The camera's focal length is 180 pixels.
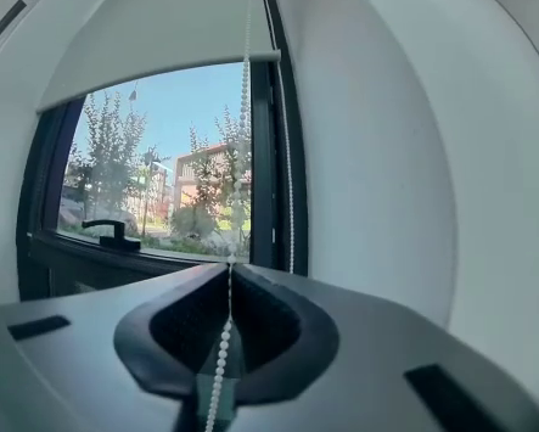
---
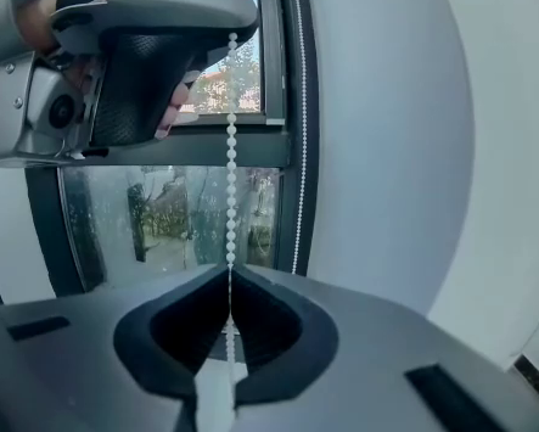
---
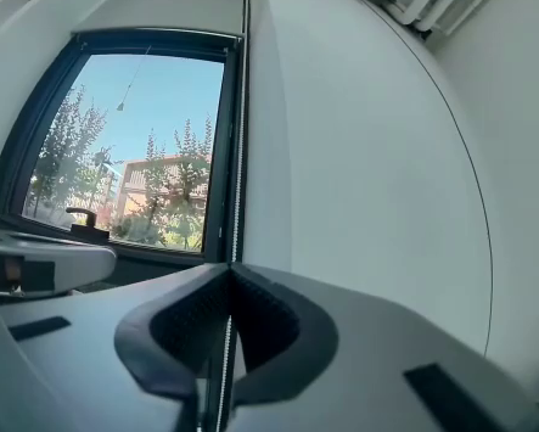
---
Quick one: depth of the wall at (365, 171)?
0.250 meters.
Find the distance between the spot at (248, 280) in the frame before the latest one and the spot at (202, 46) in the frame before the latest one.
0.126 meters.
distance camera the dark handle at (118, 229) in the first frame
0.343 meters.
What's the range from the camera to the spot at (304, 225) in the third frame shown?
0.202 meters.
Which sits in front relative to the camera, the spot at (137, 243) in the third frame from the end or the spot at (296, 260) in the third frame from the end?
The spot at (296, 260) in the third frame from the end.
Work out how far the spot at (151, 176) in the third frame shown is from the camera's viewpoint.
0.422 meters.
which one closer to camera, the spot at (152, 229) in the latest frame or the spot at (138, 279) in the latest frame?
The spot at (138, 279) in the latest frame.
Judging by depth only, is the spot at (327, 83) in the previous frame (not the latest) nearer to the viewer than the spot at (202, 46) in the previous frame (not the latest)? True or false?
False.
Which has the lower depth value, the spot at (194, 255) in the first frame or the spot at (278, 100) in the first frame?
The spot at (278, 100) in the first frame.
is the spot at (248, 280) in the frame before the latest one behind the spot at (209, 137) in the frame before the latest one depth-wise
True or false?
False.
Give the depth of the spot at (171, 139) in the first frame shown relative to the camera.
0.370 meters.
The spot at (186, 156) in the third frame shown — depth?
0.459 meters.
